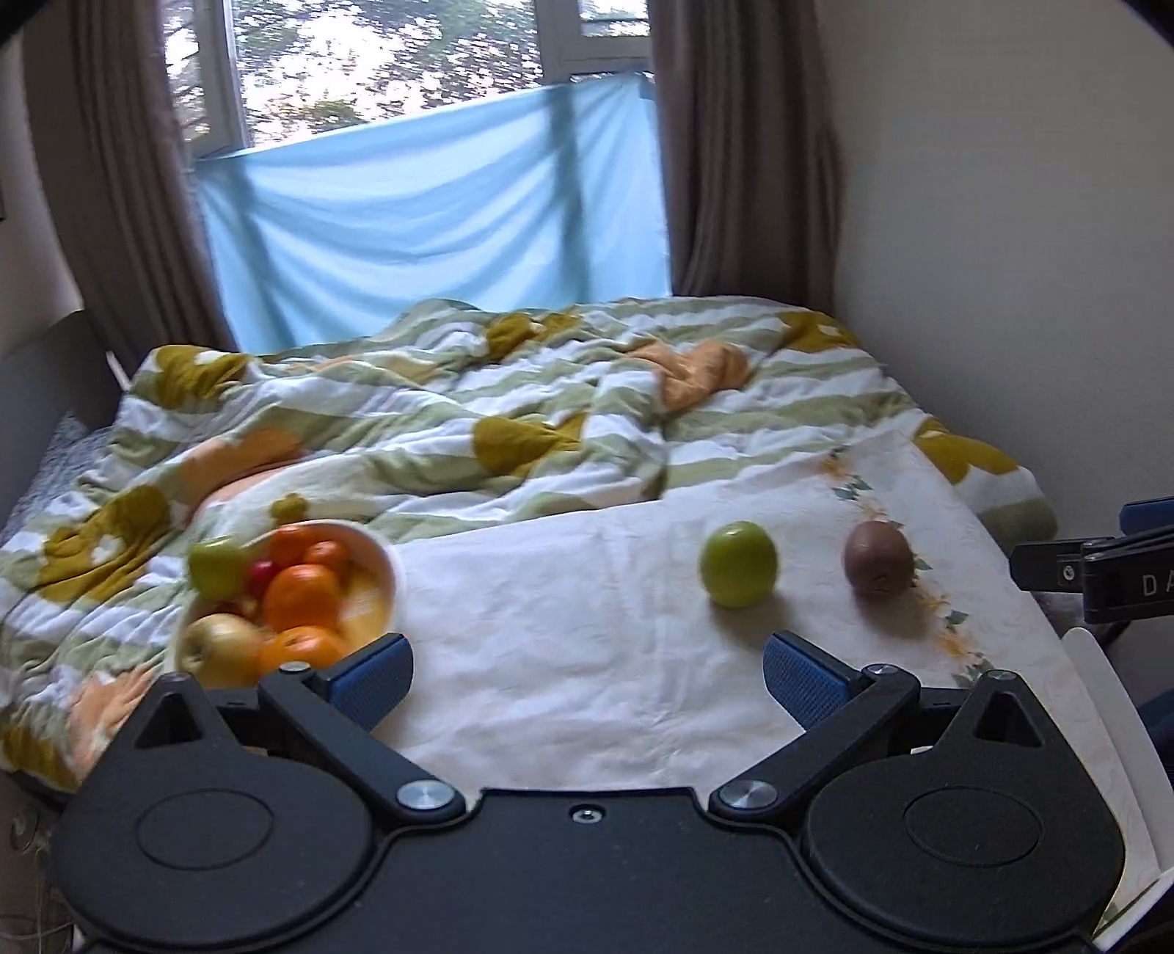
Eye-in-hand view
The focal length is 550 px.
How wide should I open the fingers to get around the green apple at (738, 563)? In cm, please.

5.0 cm

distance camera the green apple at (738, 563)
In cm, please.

31.7 cm

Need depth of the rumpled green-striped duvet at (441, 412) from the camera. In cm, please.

83.4 cm

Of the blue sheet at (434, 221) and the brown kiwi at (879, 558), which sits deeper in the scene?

The blue sheet

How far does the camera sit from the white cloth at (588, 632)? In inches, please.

13.1 in

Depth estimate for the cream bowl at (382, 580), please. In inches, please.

14.2 in

